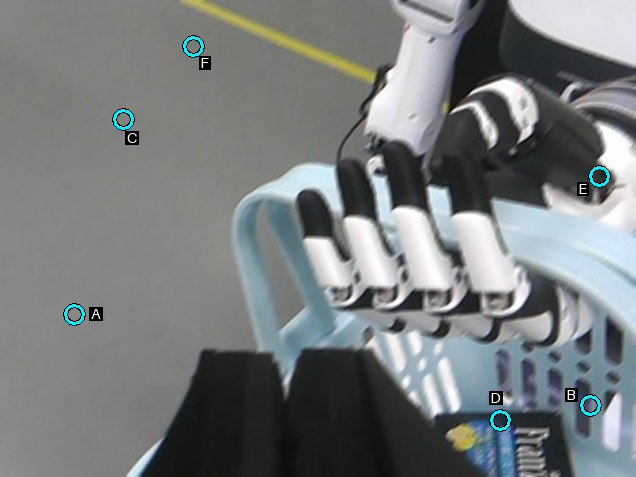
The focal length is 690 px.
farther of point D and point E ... Point D.
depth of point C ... 2.02 meters.
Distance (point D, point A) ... 1.18 meters.
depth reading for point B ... 0.42 meters.
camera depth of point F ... 2.35 meters.
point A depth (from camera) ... 1.46 meters.
